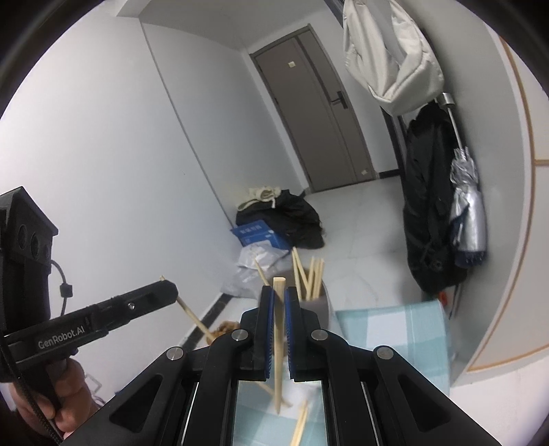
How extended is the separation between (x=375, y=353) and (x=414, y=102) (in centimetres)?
40.9

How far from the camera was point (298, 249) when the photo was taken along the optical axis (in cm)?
158.2

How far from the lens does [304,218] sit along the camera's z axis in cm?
140.6

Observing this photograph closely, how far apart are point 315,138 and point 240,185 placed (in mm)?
1234

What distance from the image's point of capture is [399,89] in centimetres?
25.8

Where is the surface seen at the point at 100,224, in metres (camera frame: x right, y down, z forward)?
(-0.845, -0.062, 0.725)

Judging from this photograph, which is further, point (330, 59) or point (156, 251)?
point (330, 59)

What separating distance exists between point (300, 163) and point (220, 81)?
54.36 inches

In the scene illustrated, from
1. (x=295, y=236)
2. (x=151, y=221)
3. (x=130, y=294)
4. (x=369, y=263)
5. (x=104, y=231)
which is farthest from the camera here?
(x=295, y=236)

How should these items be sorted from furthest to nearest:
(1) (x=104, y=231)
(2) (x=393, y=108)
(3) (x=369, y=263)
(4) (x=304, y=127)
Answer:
1. (4) (x=304, y=127)
2. (3) (x=369, y=263)
3. (1) (x=104, y=231)
4. (2) (x=393, y=108)

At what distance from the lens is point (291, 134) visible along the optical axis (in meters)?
2.363

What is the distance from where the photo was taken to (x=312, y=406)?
9.85 inches

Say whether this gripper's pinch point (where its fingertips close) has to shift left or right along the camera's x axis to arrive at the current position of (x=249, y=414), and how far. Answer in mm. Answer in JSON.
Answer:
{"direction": "left", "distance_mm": 54}

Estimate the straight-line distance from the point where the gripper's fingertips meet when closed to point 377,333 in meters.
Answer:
0.294

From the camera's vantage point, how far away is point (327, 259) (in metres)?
1.324

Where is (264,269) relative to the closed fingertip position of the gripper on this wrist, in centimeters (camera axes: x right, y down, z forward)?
(-9.3, 15.4, 112.9)

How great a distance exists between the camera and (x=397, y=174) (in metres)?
2.064

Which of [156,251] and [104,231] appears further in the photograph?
[156,251]

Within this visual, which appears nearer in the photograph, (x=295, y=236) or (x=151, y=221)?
(x=151, y=221)

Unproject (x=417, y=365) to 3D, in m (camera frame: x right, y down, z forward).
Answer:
(0.212, 0.198, 0.231)

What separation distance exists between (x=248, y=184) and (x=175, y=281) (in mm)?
1008

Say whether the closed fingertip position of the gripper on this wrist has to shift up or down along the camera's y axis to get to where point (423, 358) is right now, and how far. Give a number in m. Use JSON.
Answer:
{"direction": "down", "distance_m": 0.153}

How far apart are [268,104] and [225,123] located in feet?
3.090

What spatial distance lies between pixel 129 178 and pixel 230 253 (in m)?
0.834

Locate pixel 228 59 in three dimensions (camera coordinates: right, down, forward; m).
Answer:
(-0.563, -1.940, 1.657)

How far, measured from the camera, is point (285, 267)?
1299mm

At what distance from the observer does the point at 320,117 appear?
6.904 ft
